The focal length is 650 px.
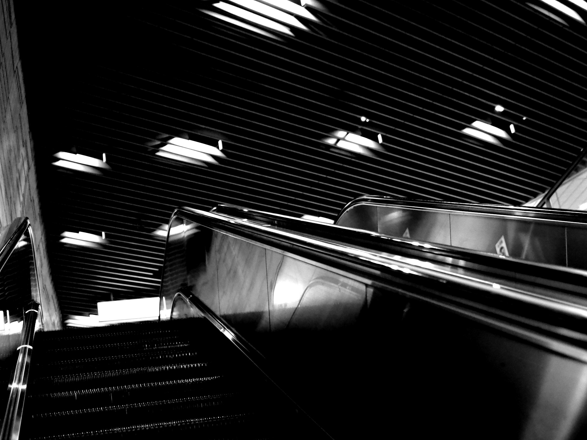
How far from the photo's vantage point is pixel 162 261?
38.9 feet

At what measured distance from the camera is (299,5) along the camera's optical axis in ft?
25.2

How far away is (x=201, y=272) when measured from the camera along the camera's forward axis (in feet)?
21.2

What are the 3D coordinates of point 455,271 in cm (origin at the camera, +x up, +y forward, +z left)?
(-18, 226, -58)

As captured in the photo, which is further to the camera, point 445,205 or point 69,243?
point 69,243

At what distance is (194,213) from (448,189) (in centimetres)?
699

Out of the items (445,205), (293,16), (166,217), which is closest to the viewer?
(445,205)

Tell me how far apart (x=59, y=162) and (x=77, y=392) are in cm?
772

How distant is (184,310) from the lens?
6780mm

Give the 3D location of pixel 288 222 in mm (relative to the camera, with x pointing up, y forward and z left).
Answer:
(-18, 3943, 20)

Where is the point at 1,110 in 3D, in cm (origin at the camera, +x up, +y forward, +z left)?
(94, 611, 252)

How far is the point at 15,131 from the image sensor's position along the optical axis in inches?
286

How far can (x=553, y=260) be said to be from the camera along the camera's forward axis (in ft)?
18.9

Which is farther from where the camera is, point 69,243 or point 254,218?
point 69,243

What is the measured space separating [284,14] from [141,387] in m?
5.65

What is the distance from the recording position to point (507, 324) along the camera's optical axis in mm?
1343

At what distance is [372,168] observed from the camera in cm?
1110

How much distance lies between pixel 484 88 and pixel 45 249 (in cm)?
841

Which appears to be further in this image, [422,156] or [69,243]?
[69,243]

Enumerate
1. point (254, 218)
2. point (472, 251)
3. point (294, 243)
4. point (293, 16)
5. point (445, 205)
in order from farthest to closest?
point (293, 16) > point (445, 205) > point (254, 218) > point (294, 243) > point (472, 251)

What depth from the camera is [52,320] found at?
540 inches

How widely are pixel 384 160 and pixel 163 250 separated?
182 inches

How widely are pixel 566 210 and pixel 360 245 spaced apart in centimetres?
244
